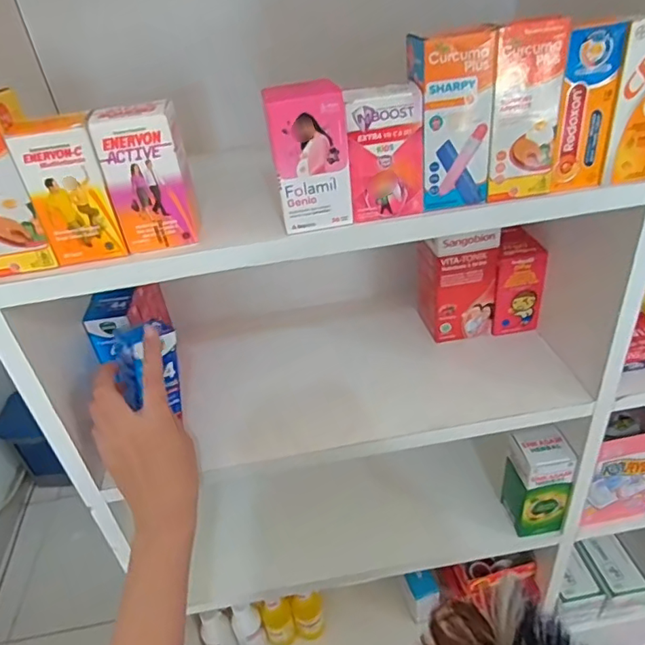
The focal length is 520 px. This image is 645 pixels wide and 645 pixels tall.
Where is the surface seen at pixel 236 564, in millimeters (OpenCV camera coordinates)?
(-103, 291, 626)

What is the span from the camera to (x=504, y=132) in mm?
346

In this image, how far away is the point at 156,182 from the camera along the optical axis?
0.343m

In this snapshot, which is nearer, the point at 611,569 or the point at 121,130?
the point at 121,130

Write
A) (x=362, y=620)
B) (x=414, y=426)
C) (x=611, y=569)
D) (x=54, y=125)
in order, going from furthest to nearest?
(x=362, y=620), (x=611, y=569), (x=414, y=426), (x=54, y=125)

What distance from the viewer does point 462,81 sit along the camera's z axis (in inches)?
12.81

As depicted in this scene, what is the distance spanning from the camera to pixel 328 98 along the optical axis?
0.324 m

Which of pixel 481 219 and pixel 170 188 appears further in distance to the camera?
pixel 481 219

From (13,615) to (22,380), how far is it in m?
1.601

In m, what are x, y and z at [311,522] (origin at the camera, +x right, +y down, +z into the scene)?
(-0.014, 0.256, 0.666)

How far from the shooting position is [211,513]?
0.641 meters

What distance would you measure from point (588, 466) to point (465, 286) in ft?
0.755

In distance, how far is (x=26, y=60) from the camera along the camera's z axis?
0.483 m

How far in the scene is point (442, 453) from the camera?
0.697 m

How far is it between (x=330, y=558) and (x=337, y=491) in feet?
0.265

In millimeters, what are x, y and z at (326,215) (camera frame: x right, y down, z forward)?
(3, -75, 362)

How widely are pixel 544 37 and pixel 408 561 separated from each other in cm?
56.8

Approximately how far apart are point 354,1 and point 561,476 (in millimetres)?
516

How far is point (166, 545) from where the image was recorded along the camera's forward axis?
39.8cm

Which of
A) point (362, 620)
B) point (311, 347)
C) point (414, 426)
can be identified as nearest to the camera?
point (414, 426)

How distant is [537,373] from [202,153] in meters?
0.421

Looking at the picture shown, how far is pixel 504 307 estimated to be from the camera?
574mm
